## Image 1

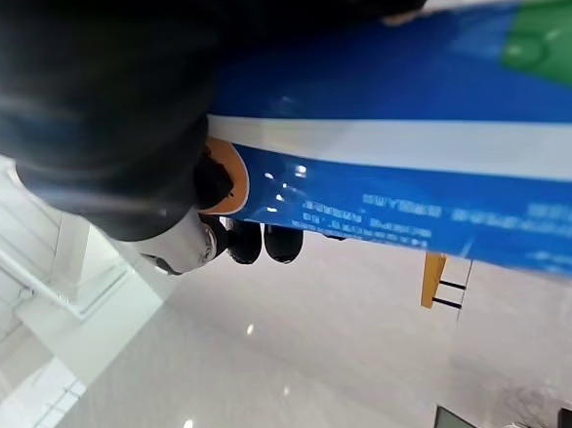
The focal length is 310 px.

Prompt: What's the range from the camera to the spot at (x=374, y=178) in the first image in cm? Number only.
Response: 6.6

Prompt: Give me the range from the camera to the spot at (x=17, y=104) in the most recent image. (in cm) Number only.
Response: 4.5

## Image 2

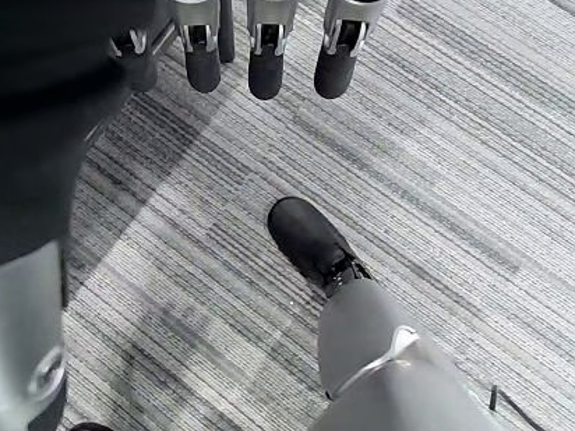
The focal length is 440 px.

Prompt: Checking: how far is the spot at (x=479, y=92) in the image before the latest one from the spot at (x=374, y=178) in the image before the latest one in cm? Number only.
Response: 2.2

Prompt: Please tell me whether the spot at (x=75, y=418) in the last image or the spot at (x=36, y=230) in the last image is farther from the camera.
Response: spot at (x=75, y=418) in the last image

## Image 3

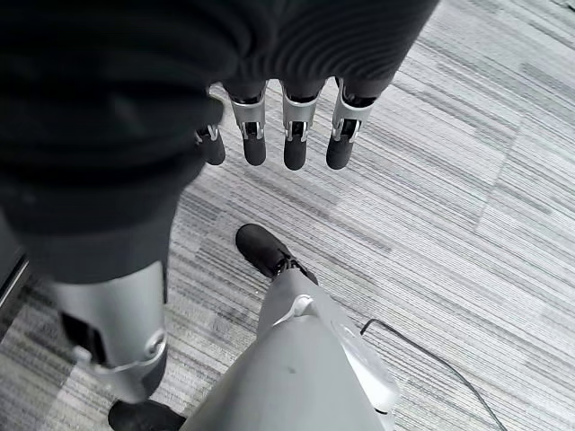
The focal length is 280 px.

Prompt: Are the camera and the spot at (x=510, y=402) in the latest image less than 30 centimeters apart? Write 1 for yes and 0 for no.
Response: 0

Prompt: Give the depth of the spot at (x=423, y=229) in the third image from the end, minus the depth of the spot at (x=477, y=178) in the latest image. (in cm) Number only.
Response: -51.8

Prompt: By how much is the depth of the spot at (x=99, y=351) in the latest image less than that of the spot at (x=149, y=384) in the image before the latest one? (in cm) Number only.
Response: 46.6

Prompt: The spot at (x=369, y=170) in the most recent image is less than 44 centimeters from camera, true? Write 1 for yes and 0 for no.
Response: 0

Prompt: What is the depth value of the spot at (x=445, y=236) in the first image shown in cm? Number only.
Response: 7.1

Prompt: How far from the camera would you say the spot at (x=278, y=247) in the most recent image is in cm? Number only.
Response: 52.2

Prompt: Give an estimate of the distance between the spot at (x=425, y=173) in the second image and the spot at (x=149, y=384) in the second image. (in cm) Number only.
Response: 43.6

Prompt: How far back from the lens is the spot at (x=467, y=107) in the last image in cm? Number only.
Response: 60.8

